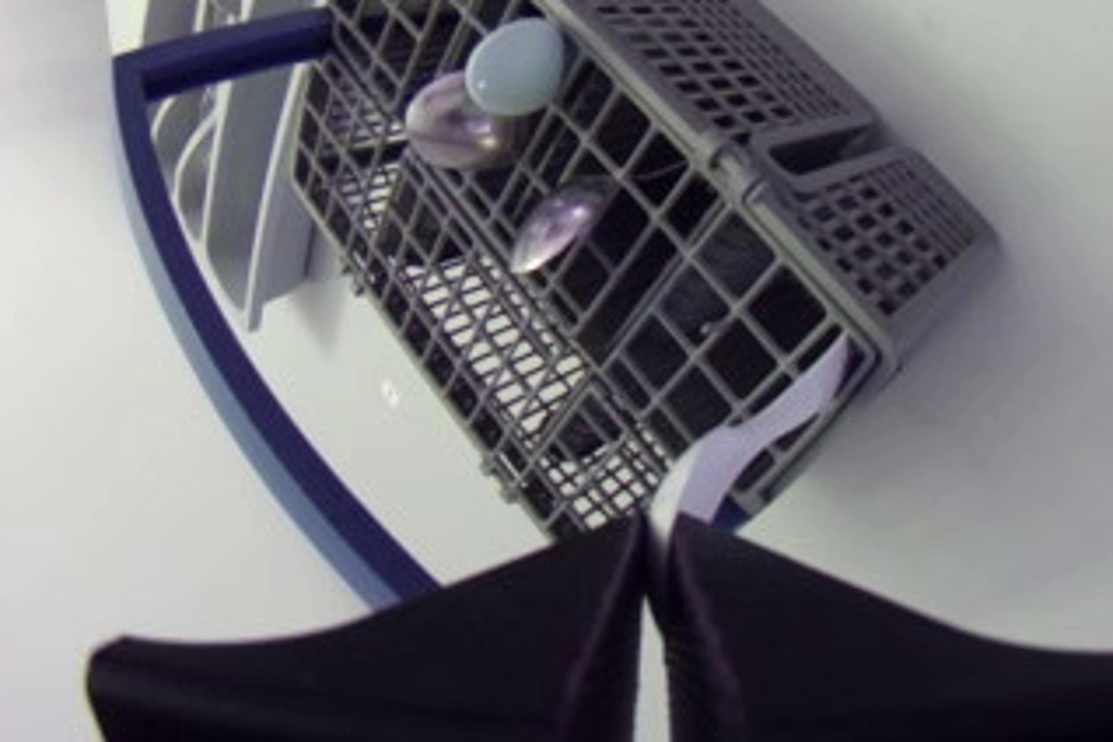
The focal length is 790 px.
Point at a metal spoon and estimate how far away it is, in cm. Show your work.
Pixel: (565, 218)
Edges: (512, 260), (609, 179)
Size in the image = √((609 − 512)² + (260 − 179)²) = 126 px
Real size ≈ 3.2 cm
Depth = focal length × real size / size in the image = 790 × 3.2 / 126 = 20.1 cm
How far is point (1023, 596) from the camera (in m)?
0.289
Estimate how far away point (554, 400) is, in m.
0.245
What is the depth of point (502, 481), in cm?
27.1
